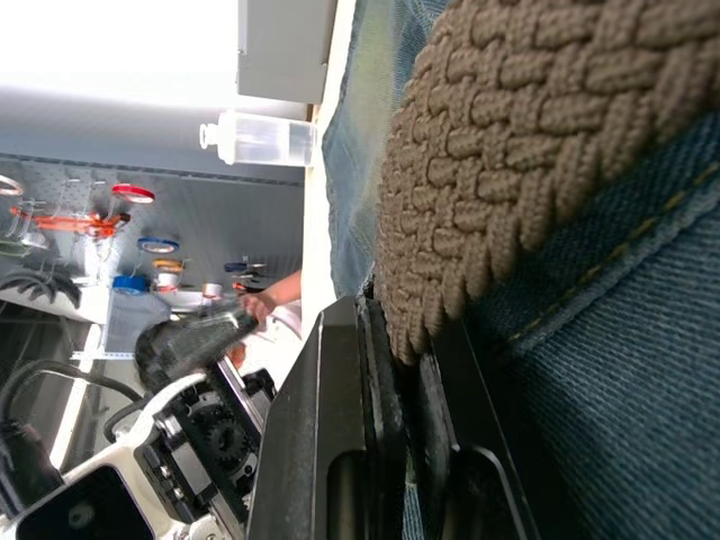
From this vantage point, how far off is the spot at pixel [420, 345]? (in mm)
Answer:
It's 67 millimeters away.
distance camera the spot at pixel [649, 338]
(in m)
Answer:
That's 0.06 meters.
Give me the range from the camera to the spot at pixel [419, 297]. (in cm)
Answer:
Maybe 7 centimeters.
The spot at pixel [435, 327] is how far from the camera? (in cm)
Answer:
I'd estimate 6 centimeters.
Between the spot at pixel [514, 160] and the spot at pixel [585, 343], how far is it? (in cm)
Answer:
Close to 4 centimeters.
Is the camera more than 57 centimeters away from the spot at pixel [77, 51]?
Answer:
yes
